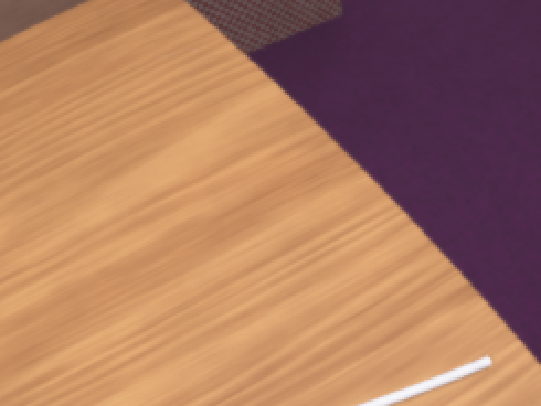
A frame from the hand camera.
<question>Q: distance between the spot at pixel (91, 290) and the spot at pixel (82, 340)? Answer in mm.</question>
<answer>28mm</answer>
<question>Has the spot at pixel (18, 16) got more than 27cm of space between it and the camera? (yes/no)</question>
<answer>yes</answer>
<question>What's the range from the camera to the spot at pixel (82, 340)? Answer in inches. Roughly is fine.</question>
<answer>10in</answer>
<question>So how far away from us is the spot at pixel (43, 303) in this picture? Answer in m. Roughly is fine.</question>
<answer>0.27m</answer>
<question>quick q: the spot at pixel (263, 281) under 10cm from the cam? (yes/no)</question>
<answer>no</answer>
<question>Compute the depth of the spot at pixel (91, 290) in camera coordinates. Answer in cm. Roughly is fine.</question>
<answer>28cm</answer>
